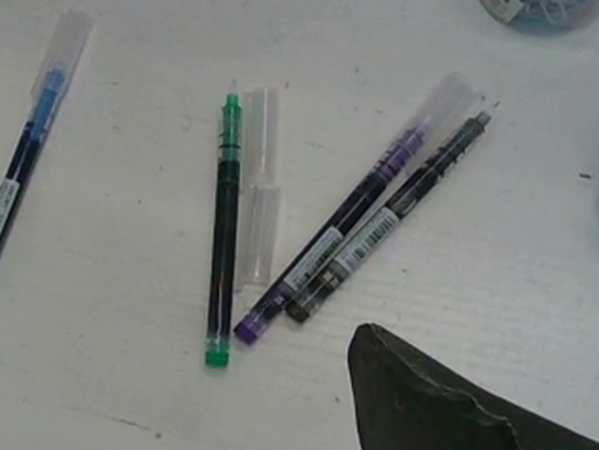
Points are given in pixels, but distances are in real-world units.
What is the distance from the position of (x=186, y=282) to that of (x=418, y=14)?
155mm

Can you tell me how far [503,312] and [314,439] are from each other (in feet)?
0.294

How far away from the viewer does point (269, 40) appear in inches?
13.19

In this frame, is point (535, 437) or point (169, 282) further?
point (169, 282)

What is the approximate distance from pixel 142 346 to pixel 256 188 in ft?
0.268

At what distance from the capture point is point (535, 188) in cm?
31.9

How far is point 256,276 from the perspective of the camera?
307mm

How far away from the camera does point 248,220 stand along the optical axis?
31.2 cm

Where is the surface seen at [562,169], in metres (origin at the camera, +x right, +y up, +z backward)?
(0.105, 0.022, -0.321)

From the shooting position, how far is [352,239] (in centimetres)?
30.7

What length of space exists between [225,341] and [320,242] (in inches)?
2.16

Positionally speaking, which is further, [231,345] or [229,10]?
[229,10]

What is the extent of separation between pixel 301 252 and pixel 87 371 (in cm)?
10.1

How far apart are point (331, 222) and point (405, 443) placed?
0.632 ft

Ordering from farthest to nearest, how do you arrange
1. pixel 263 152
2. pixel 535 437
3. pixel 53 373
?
pixel 263 152 > pixel 53 373 > pixel 535 437

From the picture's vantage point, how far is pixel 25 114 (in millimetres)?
326

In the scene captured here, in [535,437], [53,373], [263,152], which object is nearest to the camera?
[535,437]

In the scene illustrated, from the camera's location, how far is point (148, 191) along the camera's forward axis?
1.040 ft

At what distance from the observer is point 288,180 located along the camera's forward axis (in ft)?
1.045

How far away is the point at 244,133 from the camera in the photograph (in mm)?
322

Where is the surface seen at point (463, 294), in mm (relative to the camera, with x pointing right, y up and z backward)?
(64, -28, -308)

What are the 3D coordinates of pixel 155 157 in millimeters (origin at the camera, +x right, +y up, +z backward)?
(-63, 29, -321)
